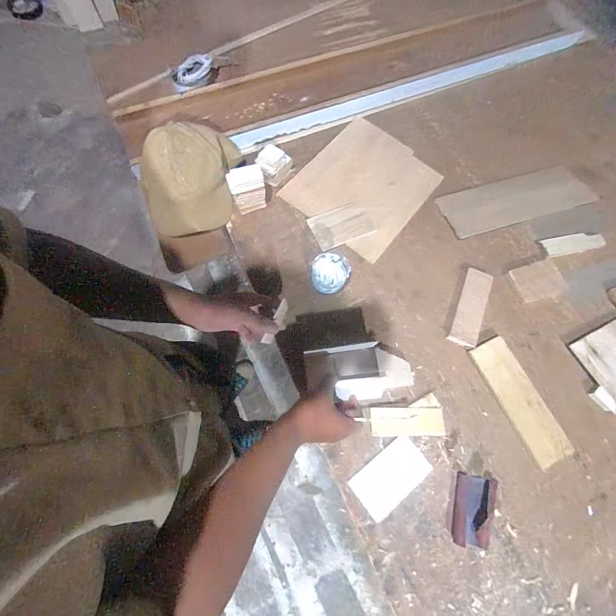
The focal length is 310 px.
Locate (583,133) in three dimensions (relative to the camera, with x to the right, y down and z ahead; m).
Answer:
(0.646, -0.409, 0.738)

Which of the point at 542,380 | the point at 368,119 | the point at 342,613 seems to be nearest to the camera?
the point at 542,380

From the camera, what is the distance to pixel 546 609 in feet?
1.540

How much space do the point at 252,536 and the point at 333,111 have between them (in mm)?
811

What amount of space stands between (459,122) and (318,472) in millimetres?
1229

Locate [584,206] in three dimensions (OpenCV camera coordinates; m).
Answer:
(0.589, -0.216, 0.670)

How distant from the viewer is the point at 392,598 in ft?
1.544

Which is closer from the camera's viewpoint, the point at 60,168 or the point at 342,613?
the point at 342,613

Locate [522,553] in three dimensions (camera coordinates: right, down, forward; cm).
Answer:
(33.7, 38.6, 49.4)

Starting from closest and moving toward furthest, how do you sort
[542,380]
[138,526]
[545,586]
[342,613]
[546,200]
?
[138,526] < [545,586] < [542,380] < [546,200] < [342,613]

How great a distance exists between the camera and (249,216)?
66.7 centimetres

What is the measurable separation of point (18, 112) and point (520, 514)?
104.60 inches

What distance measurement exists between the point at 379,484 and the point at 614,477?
395 millimetres

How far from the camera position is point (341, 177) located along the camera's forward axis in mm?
711

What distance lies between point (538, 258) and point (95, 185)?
193.3 centimetres

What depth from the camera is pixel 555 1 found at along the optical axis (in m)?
0.878

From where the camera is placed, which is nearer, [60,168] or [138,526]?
[138,526]

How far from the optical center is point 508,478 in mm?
532

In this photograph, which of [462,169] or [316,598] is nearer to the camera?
[462,169]

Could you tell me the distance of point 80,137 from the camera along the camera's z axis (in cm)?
164.7

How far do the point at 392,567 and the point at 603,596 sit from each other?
0.323 meters

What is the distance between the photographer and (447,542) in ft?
1.631

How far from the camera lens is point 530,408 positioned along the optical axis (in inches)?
21.91
